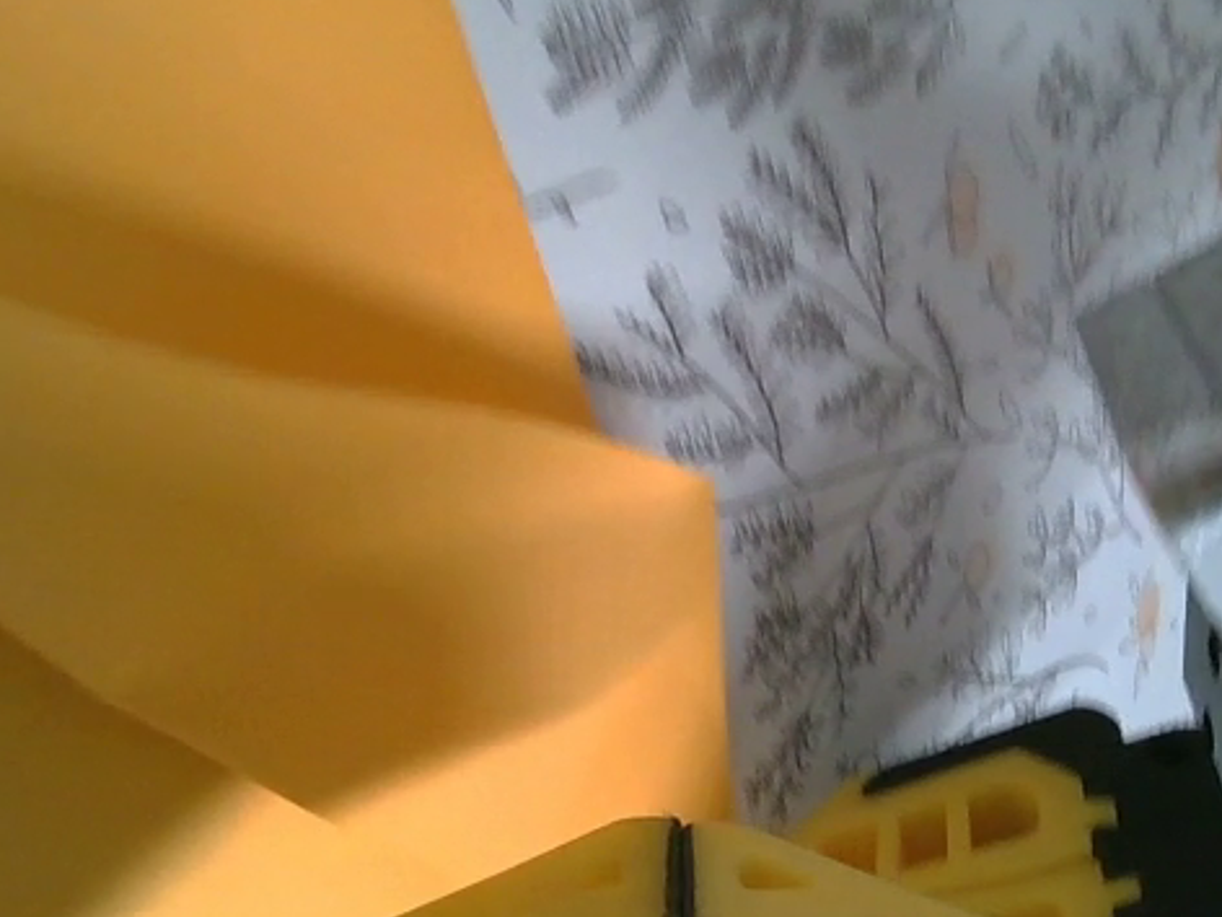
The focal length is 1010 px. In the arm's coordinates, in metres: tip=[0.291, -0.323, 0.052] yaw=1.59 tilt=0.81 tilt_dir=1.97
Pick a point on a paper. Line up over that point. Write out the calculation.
Paper: pixel (840, 128)
Where the gripper would land: (485, 765)
Error right in the image ≈ 0.065 m
Error up in the image ≈ 0.077 m
Image right, in the arm's axes = (cos(yaw), sin(yaw)) = (cos(1.59), sin(1.59)) = (-0.019, 1.000)
Image up, in the arm's axes = (-sin(yaw), cos(yaw)) = (-1.000, -0.019)
Move = error right × image right + error up × image up = 0.065 × (-0.019, 1.000) + 0.077 × (-1.000, -0.019) = (-0.078, 0.064) m
New position = tip + move = (0.291, -0.323) + (-0.078, 0.064) = (0.213, -0.259) m
Length of the move = √((-0.078)² + 0.064²) = 0.101 m
Lined up before the move (within 0.02 m)? 0.101 ≥ 0.02, so no
